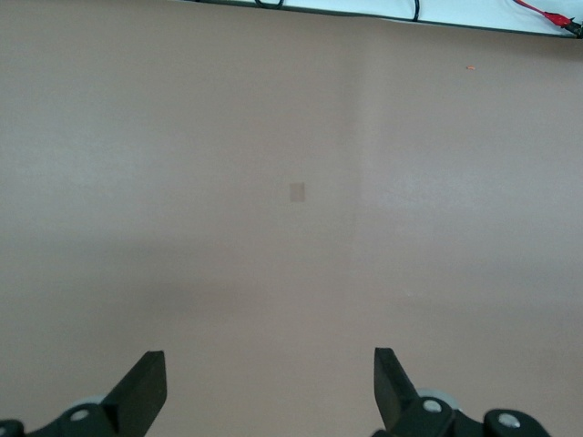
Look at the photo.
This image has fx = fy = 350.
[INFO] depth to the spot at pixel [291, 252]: 561 mm
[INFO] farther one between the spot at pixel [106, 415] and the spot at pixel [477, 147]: The spot at pixel [477, 147]
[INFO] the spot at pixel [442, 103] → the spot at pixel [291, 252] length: 336 mm
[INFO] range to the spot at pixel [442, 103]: 556 mm
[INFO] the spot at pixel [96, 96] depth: 541 mm
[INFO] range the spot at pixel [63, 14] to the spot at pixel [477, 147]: 675 mm
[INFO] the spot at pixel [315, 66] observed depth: 548 mm
